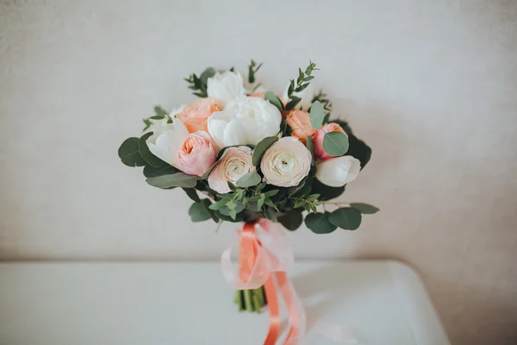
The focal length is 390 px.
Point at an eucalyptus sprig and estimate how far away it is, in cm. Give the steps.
Pixel: (300, 84)
Endpoints: (285, 109), (313, 62)
Apparent span = √((313 − 285)² + (109 − 62)²) = 55 px
True span ≈ 6.7 cm
Depth = focal length × true span / apparent span = 390 × 6.7 / 55 = 47.5 cm
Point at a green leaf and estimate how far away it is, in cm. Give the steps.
Pixel: (173, 181)
Endpoints: (146, 181), (196, 180)
Apparent span = √((196 − 146)² + (181 − 180)²) = 50 px
True span ≈ 6.2 cm
Depth = focal length × true span / apparent span = 390 × 6.2 / 50 = 48.4 cm
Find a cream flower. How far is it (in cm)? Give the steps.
Pixel: (245, 122)
Endpoints: (208, 131), (280, 114)
Apparent span = √((280 − 208)² + (131 − 114)²) = 74 px
True span ≈ 8.9 cm
Depth = focal length × true span / apparent span = 390 × 8.9 / 74 = 46.9 cm
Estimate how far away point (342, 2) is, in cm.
61.0
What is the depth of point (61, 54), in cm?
65.1
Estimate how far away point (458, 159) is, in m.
0.668
